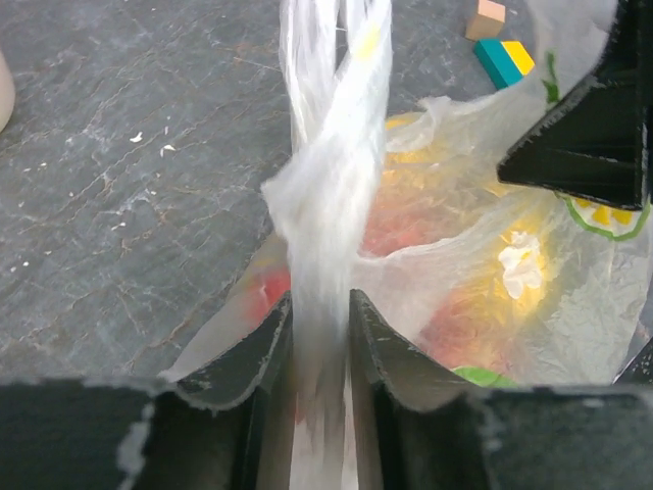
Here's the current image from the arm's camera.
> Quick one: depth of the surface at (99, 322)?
Close to 26 centimeters.
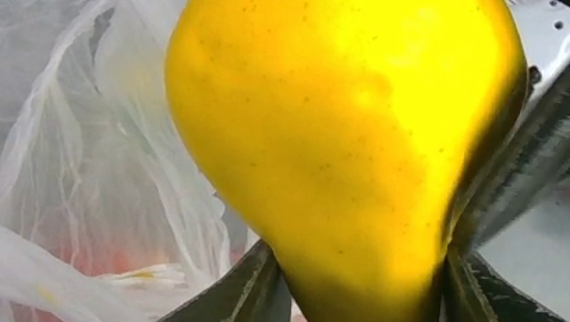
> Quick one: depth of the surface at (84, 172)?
Close to 28 centimeters.
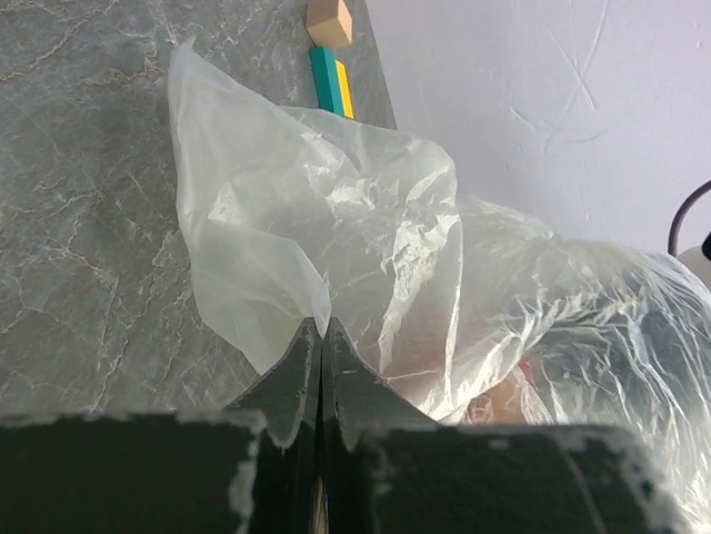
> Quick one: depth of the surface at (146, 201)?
Close to 20 centimeters.
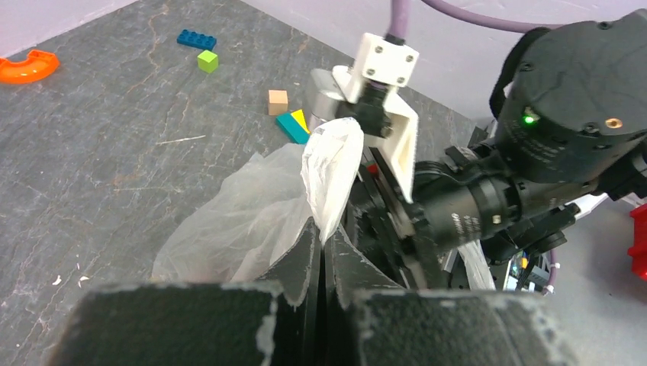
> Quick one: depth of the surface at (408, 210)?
Close to 17 centimeters.
